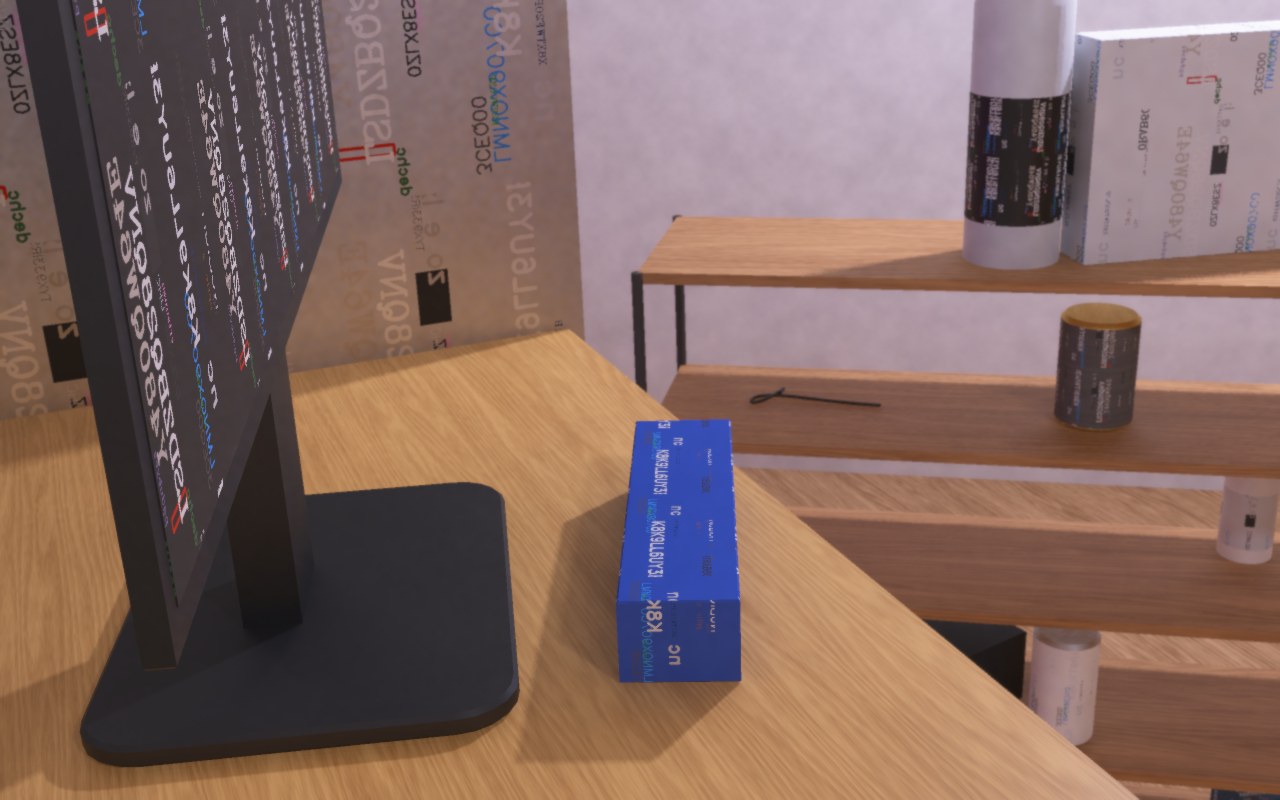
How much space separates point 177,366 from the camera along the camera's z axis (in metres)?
0.364

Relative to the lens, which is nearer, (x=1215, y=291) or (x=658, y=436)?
(x=658, y=436)

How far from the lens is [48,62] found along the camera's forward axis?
0.288 metres

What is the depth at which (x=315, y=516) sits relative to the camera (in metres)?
0.712

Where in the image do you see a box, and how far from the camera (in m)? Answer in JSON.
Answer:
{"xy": [680, 557], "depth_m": 0.597}

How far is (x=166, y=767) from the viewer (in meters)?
0.535

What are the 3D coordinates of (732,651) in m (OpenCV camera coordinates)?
(0.037, 0.101, 0.570)

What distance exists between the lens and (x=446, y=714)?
54.4 cm

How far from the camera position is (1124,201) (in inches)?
50.54

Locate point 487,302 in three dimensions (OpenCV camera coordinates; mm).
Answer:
(-105, -67, 979)

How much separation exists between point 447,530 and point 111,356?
38.8cm

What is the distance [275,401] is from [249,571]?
75 millimetres

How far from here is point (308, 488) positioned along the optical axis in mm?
768

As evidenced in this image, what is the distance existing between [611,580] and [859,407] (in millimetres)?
829

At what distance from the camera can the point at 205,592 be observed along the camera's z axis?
2.106 ft

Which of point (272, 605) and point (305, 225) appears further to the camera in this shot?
point (305, 225)

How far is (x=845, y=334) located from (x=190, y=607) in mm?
2554

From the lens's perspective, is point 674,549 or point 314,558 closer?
point 674,549
